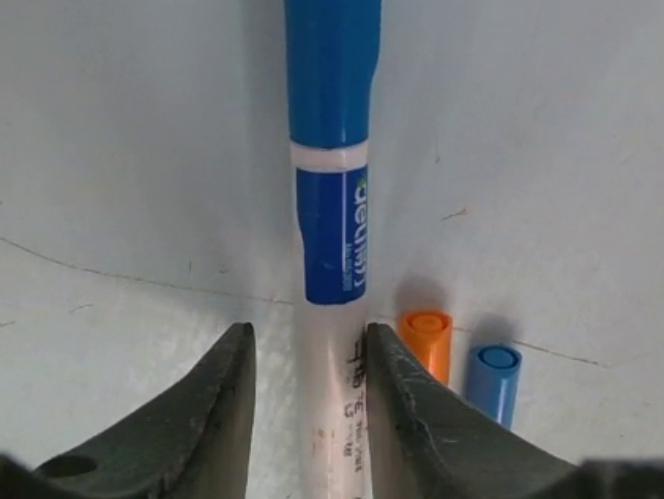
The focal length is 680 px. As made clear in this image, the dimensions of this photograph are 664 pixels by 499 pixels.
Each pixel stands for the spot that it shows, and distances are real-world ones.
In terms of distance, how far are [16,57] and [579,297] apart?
0.423 ft

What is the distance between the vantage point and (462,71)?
0.432 ft

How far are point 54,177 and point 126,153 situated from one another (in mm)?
15

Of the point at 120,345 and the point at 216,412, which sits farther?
the point at 120,345

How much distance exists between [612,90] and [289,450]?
0.112 m

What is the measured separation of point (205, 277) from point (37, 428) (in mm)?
59

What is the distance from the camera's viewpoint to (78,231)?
0.139 meters

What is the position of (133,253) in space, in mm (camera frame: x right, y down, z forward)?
(-42, 1, 142)

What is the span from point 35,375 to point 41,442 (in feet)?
0.067

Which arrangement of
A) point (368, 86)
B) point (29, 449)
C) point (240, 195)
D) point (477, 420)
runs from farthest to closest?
point (29, 449), point (240, 195), point (368, 86), point (477, 420)

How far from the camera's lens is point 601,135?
14.0cm

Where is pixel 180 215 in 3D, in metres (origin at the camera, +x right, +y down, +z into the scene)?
(-0.031, -0.007, 0.139)

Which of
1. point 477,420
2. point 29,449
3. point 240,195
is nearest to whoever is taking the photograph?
point 477,420

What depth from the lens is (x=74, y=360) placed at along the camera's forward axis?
15.3cm

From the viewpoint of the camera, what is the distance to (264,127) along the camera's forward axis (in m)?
0.133

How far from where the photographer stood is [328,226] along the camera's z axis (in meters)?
0.125

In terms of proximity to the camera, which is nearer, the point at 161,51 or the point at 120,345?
the point at 161,51

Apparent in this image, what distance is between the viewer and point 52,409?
158 millimetres

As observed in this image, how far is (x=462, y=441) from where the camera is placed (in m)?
0.084

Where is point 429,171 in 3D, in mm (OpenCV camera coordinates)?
(20, -16, 140)

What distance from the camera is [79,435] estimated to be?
162mm

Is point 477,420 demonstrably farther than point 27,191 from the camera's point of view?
No

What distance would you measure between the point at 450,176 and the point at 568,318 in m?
0.048
